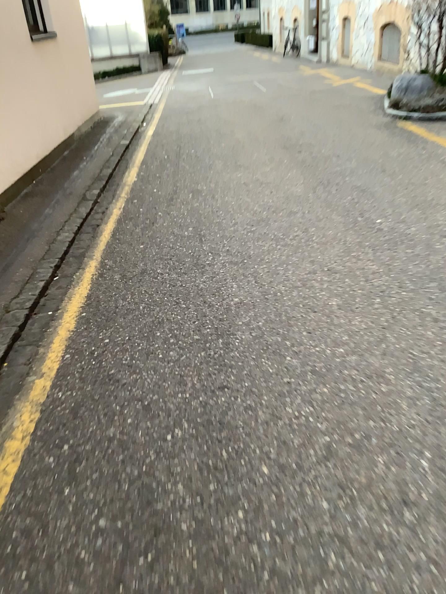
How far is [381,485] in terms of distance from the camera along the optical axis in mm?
1508

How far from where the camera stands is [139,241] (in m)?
3.56

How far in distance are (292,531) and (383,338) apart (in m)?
1.04

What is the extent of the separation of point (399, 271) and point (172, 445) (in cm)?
165

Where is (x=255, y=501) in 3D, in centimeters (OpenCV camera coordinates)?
(10, 64, 150)

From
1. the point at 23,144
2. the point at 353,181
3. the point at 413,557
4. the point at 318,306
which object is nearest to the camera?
the point at 413,557

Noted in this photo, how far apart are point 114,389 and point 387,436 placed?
3.56 ft

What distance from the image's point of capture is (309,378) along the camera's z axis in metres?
2.00

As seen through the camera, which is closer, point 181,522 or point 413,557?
point 413,557

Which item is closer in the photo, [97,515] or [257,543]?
[257,543]

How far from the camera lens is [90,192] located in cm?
472

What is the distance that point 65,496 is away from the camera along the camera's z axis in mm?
1597

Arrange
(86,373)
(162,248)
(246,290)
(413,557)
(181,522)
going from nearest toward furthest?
(413,557)
(181,522)
(86,373)
(246,290)
(162,248)

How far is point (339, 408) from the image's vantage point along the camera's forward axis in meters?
1.82

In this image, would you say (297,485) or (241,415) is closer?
(297,485)

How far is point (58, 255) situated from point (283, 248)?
154 centimetres

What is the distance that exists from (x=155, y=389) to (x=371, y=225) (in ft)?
6.74

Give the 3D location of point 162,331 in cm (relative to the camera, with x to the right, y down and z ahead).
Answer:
(-29, 20, 243)

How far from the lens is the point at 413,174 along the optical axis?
14.2ft

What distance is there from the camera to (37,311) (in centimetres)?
273

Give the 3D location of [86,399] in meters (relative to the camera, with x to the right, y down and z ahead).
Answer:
(-0.56, 0.44, 2.02)

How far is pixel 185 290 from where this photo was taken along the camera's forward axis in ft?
9.18

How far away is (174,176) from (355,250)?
2457 mm
